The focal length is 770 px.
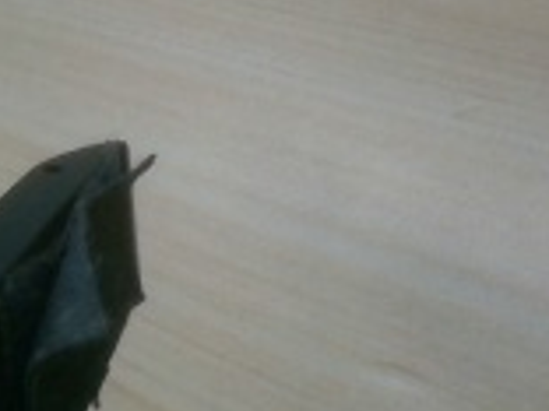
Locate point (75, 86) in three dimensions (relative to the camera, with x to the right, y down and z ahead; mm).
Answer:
(-47, -29, 187)

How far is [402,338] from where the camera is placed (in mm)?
135

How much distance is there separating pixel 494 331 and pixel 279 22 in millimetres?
84

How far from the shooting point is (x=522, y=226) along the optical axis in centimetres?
13.4

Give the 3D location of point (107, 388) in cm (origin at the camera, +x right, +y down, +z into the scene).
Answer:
(-3.1, 3.5, 15.3)

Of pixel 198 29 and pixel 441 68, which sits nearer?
pixel 441 68

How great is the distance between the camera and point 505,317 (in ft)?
0.427

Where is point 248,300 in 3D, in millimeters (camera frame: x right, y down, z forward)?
(-5, 18, 149)

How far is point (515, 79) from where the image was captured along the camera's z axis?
0.477ft

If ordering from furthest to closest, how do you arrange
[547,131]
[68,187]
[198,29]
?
1. [198,29]
2. [547,131]
3. [68,187]

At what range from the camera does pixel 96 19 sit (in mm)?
193

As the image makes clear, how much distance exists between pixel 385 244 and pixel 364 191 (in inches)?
0.46

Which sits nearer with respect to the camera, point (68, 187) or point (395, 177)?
point (68, 187)

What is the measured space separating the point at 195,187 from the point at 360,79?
0.136 feet

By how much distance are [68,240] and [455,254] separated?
7.8cm

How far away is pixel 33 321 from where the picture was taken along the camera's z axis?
0.245ft

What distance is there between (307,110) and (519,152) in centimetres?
4.5

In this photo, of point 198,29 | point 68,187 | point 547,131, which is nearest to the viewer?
point 68,187

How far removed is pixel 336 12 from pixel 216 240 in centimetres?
5.7

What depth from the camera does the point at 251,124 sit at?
0.164 m

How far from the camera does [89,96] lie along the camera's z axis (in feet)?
0.603

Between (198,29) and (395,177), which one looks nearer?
(395,177)

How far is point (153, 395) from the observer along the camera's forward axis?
0.149 m
